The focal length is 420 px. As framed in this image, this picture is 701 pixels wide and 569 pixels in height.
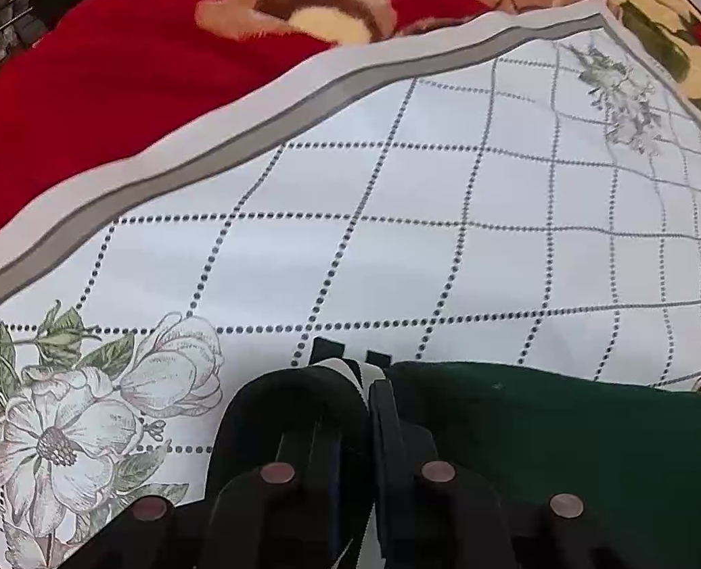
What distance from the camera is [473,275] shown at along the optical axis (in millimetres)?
208

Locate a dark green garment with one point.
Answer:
(620,465)

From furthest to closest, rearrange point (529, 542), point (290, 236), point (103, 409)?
point (290, 236) > point (103, 409) > point (529, 542)

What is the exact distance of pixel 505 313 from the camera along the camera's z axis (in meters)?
0.204

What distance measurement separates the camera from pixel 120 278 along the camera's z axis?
17.9 cm

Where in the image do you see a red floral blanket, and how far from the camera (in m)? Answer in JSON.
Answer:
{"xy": [146, 60], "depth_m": 0.218}

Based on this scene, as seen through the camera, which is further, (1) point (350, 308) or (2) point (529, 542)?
(1) point (350, 308)

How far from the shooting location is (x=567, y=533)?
5.8 centimetres

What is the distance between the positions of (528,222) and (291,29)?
20.0cm

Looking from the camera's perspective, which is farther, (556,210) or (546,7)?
(546,7)

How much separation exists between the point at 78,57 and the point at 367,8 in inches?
8.69

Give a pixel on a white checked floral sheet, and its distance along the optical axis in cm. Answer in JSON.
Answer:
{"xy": [417, 228], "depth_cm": 21.3}

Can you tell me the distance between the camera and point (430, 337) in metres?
0.194

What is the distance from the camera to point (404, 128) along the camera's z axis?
0.774ft

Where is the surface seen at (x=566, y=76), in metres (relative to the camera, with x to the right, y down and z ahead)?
(0.188, -0.182, 0.293)

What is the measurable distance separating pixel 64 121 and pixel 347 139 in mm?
178

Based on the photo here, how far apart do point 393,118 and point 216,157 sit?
107 millimetres

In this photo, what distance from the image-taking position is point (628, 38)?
1.186 ft

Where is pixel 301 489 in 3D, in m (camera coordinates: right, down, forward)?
(-0.010, 0.041, 0.076)

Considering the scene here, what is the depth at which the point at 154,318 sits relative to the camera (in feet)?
0.578
